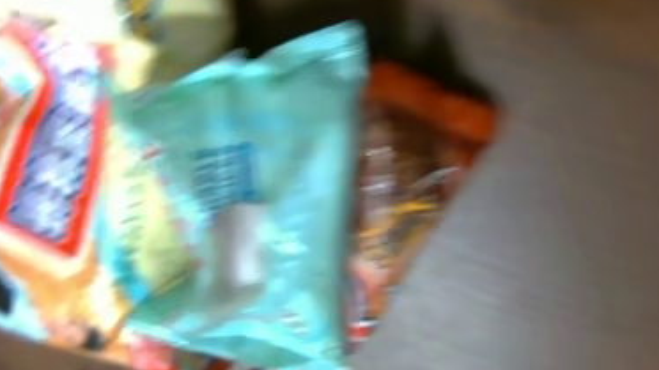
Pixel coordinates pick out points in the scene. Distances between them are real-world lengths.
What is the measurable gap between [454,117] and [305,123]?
0.151ft

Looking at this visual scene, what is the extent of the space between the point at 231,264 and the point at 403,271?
67mm

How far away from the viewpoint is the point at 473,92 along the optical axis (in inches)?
7.28

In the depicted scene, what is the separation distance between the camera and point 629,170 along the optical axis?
0.173m

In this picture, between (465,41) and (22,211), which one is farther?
(22,211)

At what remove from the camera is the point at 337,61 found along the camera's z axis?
0.550 ft

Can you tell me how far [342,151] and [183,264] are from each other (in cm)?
8.2

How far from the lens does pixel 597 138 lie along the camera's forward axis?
17.4 centimetres

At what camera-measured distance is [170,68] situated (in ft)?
0.621

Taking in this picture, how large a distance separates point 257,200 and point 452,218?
7.1cm

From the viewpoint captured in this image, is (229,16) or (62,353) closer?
(229,16)

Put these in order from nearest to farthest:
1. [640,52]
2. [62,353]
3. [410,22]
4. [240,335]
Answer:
[640,52]
[410,22]
[240,335]
[62,353]

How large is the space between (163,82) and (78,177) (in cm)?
5.5

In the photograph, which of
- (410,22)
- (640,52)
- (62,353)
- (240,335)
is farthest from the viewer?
(62,353)

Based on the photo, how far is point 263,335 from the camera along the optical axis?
0.677 feet

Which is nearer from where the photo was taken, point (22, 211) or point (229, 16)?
point (229, 16)

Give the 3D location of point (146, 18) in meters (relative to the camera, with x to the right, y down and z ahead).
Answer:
(-0.054, -0.049, 0.182)

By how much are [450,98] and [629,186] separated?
65mm

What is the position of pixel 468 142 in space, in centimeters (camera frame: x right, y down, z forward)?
(4.4, -1.3, 17.9)

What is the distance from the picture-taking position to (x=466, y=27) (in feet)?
0.588

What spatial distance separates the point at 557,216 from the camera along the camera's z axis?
0.187 m

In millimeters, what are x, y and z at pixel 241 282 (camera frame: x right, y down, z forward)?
(-27, 31, 189)

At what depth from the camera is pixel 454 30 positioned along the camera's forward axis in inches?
7.13
